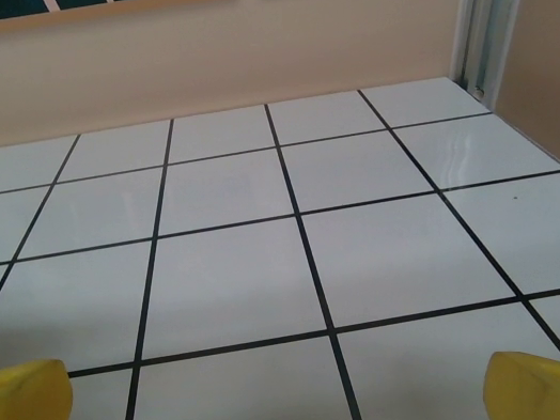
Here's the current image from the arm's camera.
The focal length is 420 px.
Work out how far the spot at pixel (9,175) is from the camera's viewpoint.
~15.1 in.
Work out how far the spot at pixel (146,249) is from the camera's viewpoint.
~11.0 in.
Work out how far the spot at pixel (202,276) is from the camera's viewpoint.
~10.1 in.
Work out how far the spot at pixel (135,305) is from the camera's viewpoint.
~9.5 in.
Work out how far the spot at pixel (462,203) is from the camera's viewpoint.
~11.4 in.
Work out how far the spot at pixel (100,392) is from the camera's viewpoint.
~7.8 in.
